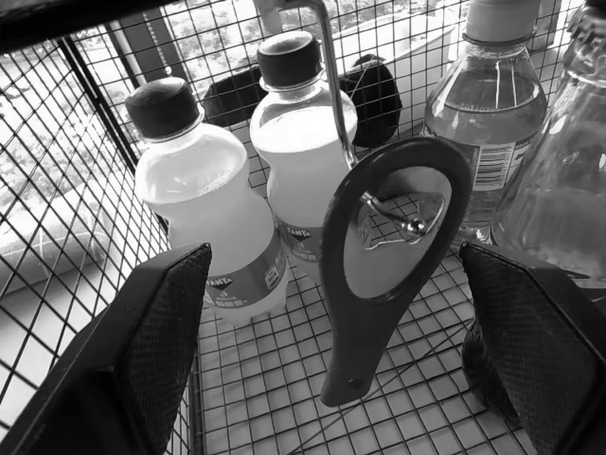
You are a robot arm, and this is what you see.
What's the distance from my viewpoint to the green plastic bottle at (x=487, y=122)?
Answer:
18.8 centimeters.
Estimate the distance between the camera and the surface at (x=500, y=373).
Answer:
8.3 centimeters.
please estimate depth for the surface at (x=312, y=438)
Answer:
19.4 centimeters.
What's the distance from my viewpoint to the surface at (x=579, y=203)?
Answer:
10.8 centimeters.
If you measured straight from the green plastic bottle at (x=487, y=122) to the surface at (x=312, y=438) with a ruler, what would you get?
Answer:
18.5 centimeters.
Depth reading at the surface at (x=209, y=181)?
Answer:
17.6 centimeters.
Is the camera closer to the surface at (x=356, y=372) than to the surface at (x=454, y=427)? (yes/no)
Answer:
Yes.
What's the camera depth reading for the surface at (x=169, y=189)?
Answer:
17.7 centimeters.
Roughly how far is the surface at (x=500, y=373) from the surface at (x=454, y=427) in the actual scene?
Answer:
12.6 centimeters.
